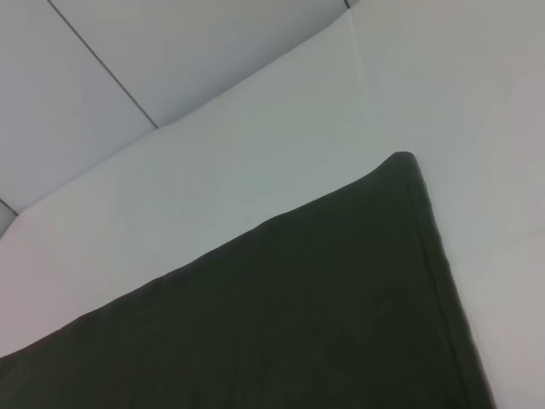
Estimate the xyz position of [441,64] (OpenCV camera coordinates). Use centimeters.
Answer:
(16.2, -14.0, 51.4)

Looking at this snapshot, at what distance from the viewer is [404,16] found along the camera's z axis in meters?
0.66

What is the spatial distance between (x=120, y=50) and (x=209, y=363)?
2.105 ft

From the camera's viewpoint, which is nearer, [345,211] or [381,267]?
[381,267]

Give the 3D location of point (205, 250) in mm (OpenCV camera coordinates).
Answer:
(-72, 44, 516)

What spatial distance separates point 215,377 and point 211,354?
23 mm

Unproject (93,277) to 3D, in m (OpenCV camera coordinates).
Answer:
(-0.225, 0.088, 0.634)

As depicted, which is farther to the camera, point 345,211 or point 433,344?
point 345,211

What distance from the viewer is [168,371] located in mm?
408

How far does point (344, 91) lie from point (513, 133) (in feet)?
0.82

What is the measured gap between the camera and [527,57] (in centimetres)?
43.8

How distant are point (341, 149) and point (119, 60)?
52.6cm

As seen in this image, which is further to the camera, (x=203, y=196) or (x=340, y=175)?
(x=203, y=196)

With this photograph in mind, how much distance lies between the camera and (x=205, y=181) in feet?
2.13

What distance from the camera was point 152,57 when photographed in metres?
0.87

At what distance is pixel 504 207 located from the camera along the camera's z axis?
0.33 metres

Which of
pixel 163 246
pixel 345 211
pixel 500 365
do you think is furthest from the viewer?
pixel 163 246

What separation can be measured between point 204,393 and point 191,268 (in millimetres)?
158

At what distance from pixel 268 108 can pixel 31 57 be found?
0.45m

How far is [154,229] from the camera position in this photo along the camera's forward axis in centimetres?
62.9

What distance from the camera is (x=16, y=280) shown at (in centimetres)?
79.6

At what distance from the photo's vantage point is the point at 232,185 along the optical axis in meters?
0.59

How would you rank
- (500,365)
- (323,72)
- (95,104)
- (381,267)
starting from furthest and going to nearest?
(95,104), (323,72), (381,267), (500,365)
